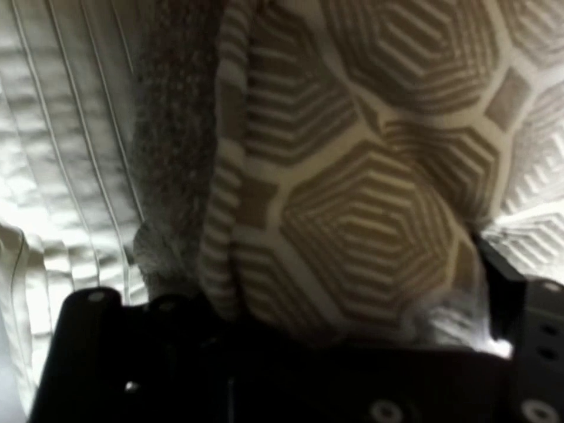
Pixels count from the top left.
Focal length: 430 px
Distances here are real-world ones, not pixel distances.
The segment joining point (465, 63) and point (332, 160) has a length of 4.5 centimeters.
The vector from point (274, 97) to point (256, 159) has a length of 1.6 centimeters.
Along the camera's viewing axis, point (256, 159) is 11.0 centimeters out.
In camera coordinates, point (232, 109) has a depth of 11.1 centimeters.
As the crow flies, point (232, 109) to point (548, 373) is 8.8 centimeters.
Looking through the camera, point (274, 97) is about 11.1 centimeters away.
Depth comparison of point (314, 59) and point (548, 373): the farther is point (314, 59).
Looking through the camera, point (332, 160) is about 10.9 centimeters away.
